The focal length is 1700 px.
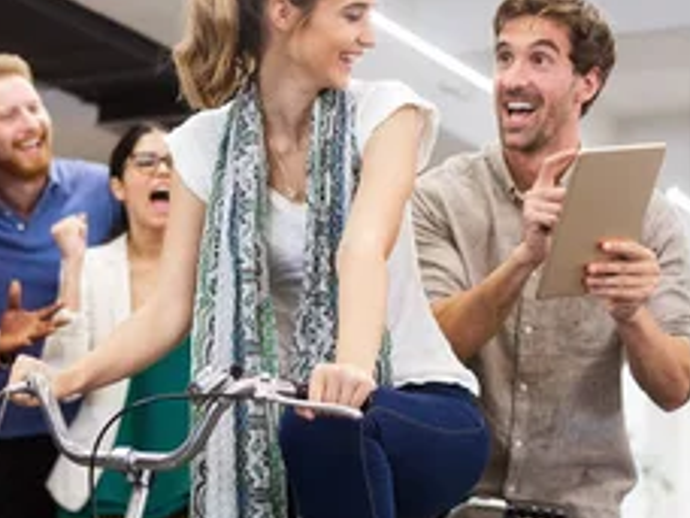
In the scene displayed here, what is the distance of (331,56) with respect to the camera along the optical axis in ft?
6.69

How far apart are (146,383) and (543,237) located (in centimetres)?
128

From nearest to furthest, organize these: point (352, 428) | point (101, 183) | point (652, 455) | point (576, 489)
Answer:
point (352, 428)
point (576, 489)
point (101, 183)
point (652, 455)

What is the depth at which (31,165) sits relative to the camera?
11.6ft

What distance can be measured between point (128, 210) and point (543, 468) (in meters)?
1.38

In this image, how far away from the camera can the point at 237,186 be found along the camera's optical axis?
199 cm

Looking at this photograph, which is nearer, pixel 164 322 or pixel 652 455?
pixel 164 322

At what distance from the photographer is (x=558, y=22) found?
102 inches

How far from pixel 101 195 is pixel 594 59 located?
57.2 inches

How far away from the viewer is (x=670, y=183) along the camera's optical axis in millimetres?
11402

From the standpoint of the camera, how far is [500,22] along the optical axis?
8.63 feet

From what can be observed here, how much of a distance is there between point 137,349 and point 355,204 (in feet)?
1.13

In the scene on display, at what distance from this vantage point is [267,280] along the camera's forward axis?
78.9 inches

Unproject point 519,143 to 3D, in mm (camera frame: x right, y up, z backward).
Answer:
(266, 176, -2635)

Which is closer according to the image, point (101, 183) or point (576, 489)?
point (576, 489)

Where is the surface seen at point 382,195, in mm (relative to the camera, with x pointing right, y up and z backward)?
(42, 71, -1908)

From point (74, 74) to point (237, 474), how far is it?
5.57m

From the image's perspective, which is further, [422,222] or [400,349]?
[422,222]

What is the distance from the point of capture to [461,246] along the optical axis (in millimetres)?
2647

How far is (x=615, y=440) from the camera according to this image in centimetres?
261

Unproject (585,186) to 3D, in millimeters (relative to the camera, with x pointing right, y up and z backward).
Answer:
(315, 95, -2259)

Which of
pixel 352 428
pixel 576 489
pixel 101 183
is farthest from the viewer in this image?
pixel 101 183

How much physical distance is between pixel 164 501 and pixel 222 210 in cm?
128
